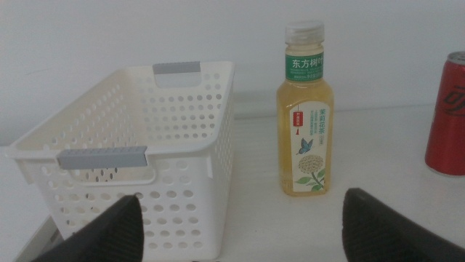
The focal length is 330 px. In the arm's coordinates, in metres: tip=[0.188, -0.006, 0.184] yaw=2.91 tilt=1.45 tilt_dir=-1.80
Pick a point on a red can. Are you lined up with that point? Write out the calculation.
Red can: at (445, 157)
Spot straight below the gripper: below the picture
Offset right in the picture: about 0.252 m
Offset up in the picture: about 0.254 m
Picture right, in the arm's axes = (cos(yaw), sin(yaw)) = (cos(2.91), sin(2.91)) = (-0.973, 0.230)
Picture up, in the arm's axes = (-sin(yaw), cos(yaw)) = (-0.230, -0.973)
Move = offset right * picture right + offset up * picture up = 0.252 * (-0.973, 0.230) + 0.254 * (-0.230, -0.973) = (-0.304, -0.189) m
New position = tip + move = (0.188, -0.006) + (-0.304, -0.189) = (-0.116, -0.195) m
Distance to move = sqrt((-0.304)^2 + (-0.189)^2) = 0.358 m
Lined up (within 0.02 m)? 0.358 >= 0.02, so no
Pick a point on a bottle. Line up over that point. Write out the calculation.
Bottle: at (304, 94)
Spot straight below the gripper: below the picture
Offset right in the picture: about 0.070 m
Offset up in the picture: about 0.237 m
Picture right, in the arm's axes = (cos(yaw), sin(yaw)) = (cos(2.91), sin(2.91)) = (-0.973, 0.230)
Picture up, in the arm's axes = (-sin(yaw), cos(yaw)) = (-0.230, -0.973)
Move = offset right * picture right + offset up * picture up = 0.070 * (-0.973, 0.230) + 0.237 * (-0.230, -0.973) = (-0.123, -0.215) m
New position = tip + move = (0.188, -0.006) + (-0.123, -0.215) = (0.065, -0.221) m
Distance to move = sqrt((-0.123)^2 + (-0.215)^2) = 0.248 m
Lined up before the move (within 0.02 m)? 0.248 >= 0.02, so no
